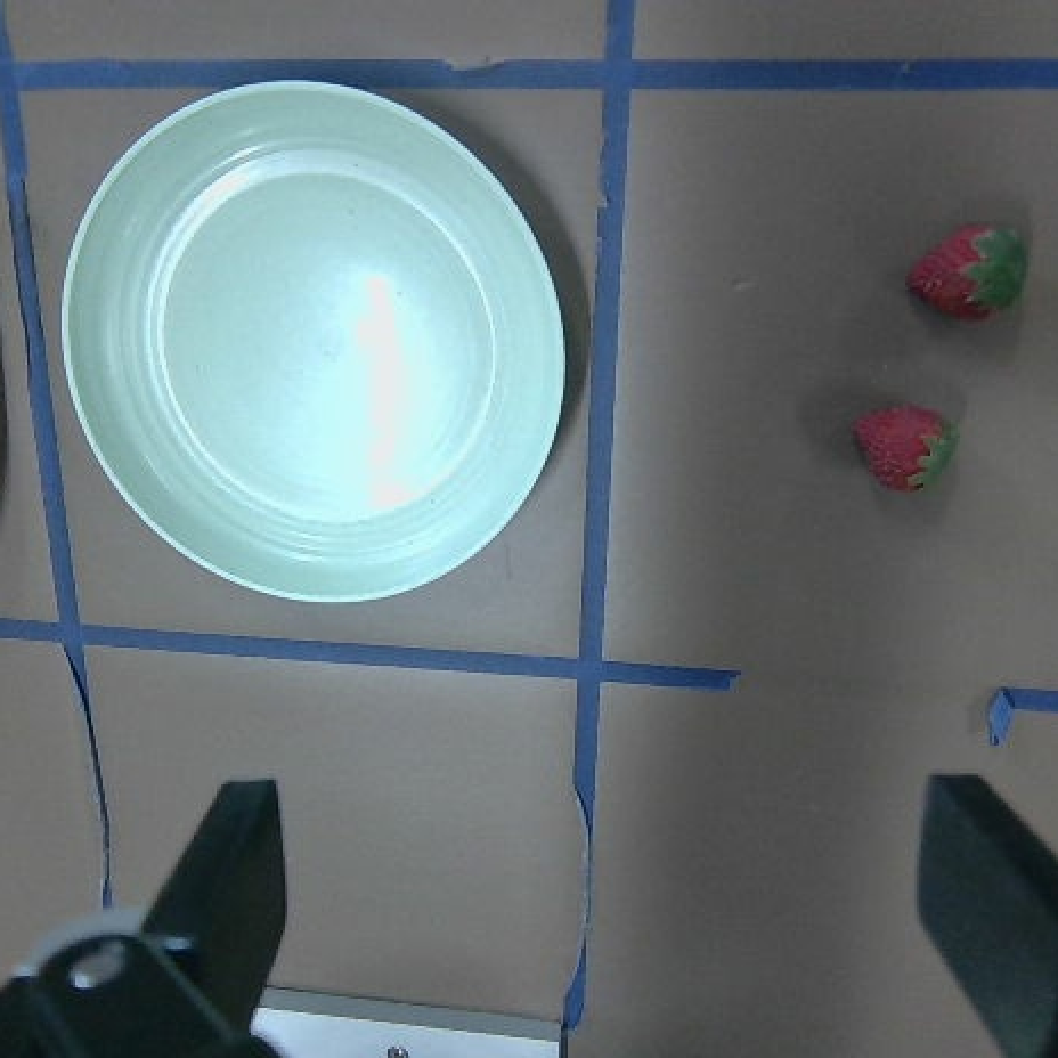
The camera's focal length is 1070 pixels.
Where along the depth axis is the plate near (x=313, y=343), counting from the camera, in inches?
16.5 inches

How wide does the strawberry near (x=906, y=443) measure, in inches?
1.3 inches

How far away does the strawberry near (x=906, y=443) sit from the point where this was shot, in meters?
0.383 meters

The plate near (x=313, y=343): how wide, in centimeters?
19.4 centimeters

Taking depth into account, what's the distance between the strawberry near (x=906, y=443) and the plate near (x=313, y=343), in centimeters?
22.7 centimeters

